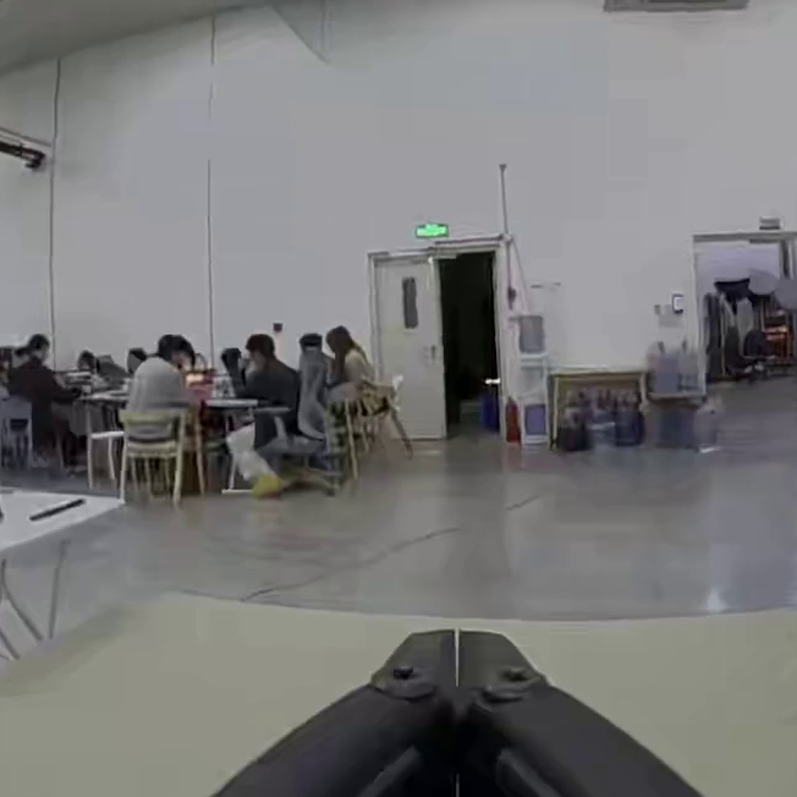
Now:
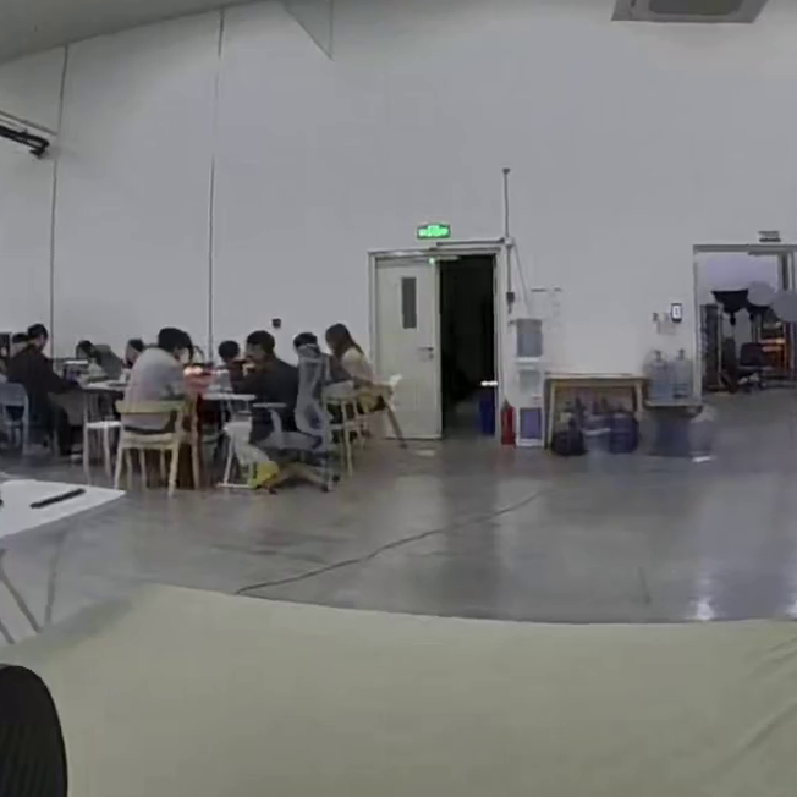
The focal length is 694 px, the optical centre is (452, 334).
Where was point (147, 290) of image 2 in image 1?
[145, 297]
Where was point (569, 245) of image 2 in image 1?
[568, 239]
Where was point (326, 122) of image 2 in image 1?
[321, 125]
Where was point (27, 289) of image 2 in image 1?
[27, 301]
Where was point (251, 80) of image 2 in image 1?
[244, 85]
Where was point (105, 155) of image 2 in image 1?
[101, 166]
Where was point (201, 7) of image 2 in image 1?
[191, 15]
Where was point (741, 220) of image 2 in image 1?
[740, 209]
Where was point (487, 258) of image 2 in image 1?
[486, 255]
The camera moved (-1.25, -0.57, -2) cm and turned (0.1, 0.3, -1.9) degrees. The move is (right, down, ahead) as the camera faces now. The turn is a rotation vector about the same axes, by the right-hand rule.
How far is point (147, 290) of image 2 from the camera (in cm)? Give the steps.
Match in image 1: (145, 297)
Lens distortion: too large to triangulate
Estimated depth ≈ 788.0 cm
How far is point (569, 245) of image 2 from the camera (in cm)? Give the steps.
Match in image 1: (568, 239)
Lens distortion: small
Corrected for the turn = (568, 239) rotated by (-0.1, -0.3, 1.9) degrees = (567, 244)
Disparity in x = 567 − 569 = -2 px, too small to triangulate
Estimated depth ≈ 716.3 cm
